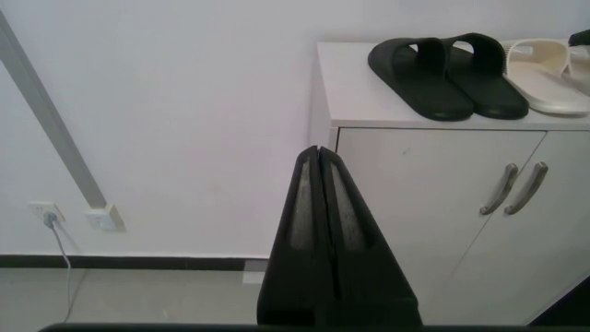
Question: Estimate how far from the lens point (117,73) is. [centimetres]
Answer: 50.7

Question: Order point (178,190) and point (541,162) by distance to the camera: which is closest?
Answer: point (541,162)

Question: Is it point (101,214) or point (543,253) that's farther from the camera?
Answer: point (101,214)

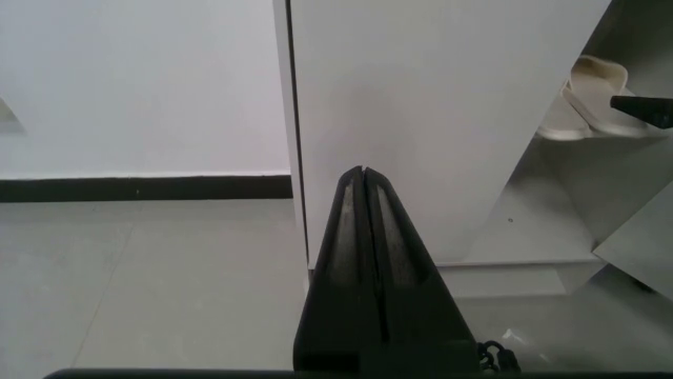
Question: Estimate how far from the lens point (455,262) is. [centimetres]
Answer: 47.5

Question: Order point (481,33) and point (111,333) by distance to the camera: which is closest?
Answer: point (481,33)

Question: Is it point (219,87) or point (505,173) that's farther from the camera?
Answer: point (219,87)

